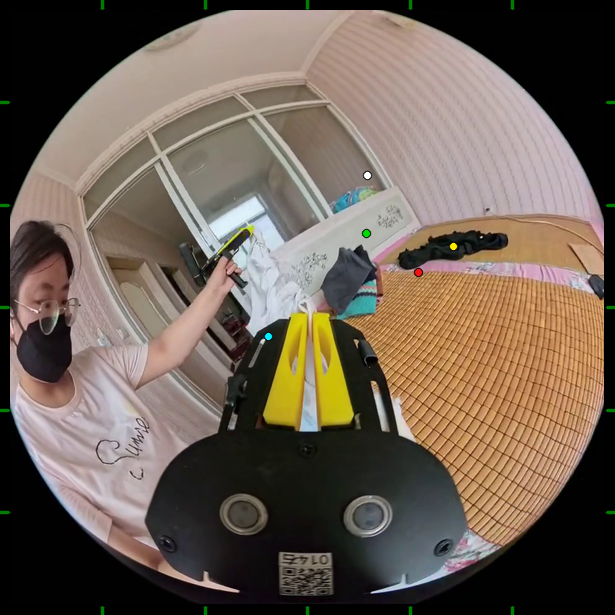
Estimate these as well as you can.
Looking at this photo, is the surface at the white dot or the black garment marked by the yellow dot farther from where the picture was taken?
surface at the white dot
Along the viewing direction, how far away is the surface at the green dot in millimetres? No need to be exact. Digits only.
1441
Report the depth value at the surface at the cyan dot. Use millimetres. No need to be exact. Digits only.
95
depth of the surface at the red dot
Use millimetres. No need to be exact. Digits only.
948
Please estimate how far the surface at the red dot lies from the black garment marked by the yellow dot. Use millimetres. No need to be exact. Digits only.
313
